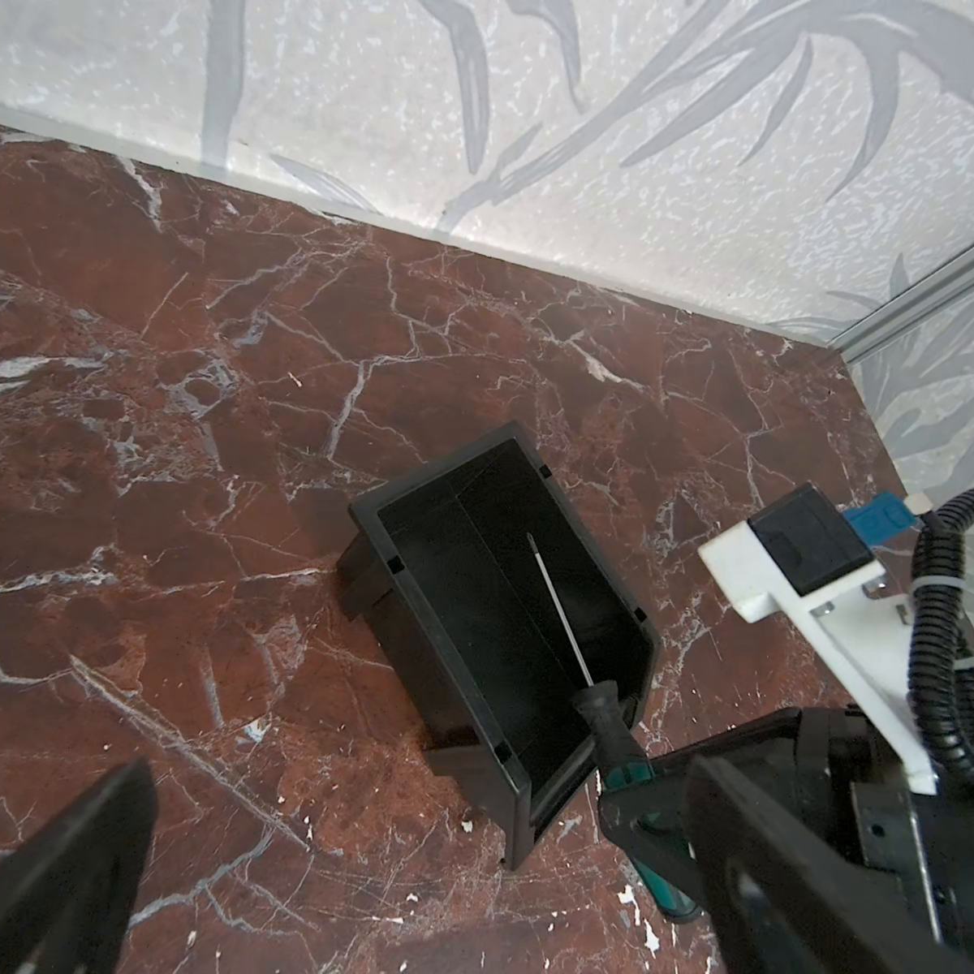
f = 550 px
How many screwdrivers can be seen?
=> One screwdriver
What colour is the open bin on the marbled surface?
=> Black
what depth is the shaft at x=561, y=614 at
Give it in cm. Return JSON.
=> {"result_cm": 33.8}
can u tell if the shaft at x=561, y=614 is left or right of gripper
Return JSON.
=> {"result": "right"}
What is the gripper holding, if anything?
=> The gripper is holding a screwdriver by its handle.
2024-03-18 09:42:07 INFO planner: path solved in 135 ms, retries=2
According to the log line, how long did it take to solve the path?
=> The path was solved in 135 ms.
